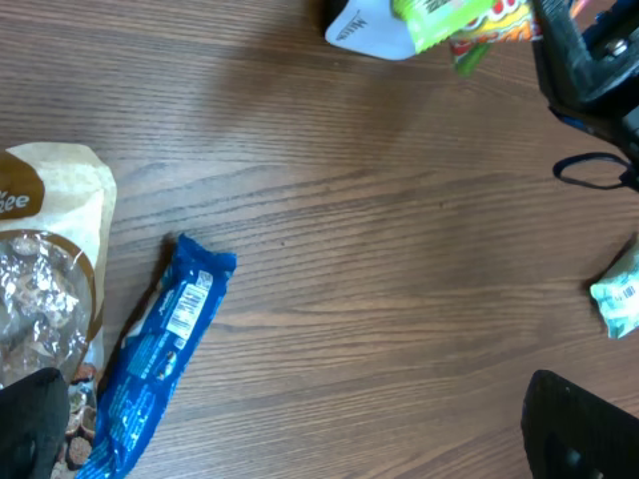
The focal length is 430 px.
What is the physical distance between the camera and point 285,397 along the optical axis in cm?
37.0

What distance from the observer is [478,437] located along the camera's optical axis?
476mm

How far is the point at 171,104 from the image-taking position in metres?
0.314

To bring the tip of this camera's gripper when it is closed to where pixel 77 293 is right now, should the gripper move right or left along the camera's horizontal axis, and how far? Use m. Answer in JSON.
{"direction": "left", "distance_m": 0.140}

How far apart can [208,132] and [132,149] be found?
5.8 centimetres

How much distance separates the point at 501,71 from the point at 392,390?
34.5 cm

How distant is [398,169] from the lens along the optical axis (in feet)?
1.346

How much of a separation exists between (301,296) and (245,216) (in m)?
0.085

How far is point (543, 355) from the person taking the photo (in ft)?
1.693

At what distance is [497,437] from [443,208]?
0.266 meters

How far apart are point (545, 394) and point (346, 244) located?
0.304 meters

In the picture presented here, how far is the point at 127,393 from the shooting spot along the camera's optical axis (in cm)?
27.9

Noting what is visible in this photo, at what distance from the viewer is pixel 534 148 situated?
49.1cm

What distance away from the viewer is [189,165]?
0.322 meters

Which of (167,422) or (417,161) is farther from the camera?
(417,161)

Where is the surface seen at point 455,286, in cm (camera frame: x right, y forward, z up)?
(13.8, 45.0, -4.8)

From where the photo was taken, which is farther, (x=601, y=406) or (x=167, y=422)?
(x=167, y=422)

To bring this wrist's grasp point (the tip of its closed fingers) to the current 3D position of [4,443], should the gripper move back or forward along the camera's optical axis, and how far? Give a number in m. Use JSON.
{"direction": "back", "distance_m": 0.024}

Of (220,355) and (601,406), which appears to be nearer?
(601,406)

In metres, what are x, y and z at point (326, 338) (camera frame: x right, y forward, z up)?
(0.006, 0.385, -0.088)

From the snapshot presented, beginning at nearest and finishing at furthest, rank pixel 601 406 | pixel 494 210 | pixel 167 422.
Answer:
pixel 601 406 → pixel 167 422 → pixel 494 210

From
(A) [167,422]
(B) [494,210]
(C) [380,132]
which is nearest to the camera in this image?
(A) [167,422]

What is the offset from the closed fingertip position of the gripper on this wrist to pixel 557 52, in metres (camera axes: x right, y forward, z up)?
(0.118, 0.113, 0.121)

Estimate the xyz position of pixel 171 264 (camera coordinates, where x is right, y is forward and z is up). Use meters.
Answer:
(-0.105, 0.300, -0.017)

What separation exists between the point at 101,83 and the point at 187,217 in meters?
0.111

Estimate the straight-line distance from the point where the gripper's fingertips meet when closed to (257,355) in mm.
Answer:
272

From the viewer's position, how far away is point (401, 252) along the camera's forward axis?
417 millimetres
